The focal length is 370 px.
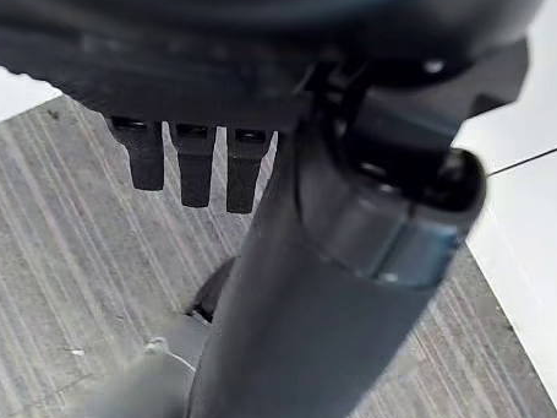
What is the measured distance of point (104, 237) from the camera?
55.6 cm

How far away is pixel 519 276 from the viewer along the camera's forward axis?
591 millimetres

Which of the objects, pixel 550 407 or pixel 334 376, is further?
pixel 550 407

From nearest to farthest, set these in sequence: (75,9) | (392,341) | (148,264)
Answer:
(75,9) → (392,341) → (148,264)

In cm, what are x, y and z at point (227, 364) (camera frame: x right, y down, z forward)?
(-1.1, 3.3, 7.8)

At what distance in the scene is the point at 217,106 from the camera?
6.7 centimetres

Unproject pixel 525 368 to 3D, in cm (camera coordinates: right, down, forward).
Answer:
(39.8, 25.8, 62.2)

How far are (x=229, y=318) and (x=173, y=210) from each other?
51.1 cm

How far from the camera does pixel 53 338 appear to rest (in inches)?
21.21

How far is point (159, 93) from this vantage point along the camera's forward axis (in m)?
0.06

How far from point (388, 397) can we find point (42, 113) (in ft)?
2.29

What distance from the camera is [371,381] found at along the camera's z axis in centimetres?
7.4

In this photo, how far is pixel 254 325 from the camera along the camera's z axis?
0.234 ft

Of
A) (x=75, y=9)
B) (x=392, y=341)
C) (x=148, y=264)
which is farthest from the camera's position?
(x=148, y=264)

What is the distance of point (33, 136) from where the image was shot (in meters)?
0.55

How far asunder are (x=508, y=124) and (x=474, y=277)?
255mm

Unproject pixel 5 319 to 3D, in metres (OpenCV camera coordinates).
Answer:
(-0.408, 0.165, 0.533)

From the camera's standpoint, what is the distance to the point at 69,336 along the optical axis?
1.773 feet

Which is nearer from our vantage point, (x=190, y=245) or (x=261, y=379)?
(x=261, y=379)

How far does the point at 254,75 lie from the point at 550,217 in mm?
580

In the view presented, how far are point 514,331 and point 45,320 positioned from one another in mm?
742

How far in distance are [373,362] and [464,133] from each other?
0.62 meters

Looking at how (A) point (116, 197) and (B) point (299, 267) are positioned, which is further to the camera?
(A) point (116, 197)
